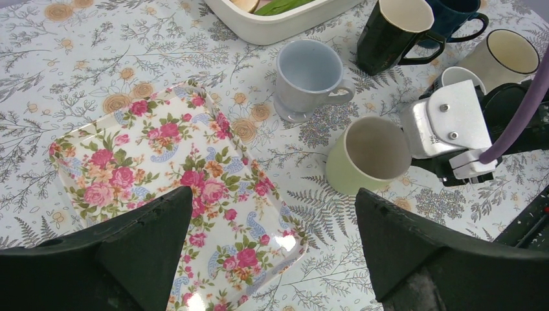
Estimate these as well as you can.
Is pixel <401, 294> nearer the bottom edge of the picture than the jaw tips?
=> yes
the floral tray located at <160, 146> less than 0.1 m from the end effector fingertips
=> no
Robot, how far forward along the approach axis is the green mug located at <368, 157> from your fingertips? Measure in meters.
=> around 0.156 m
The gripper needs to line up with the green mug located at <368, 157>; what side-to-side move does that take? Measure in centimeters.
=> right by 12.5 cm
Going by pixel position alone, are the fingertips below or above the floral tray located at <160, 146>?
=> below
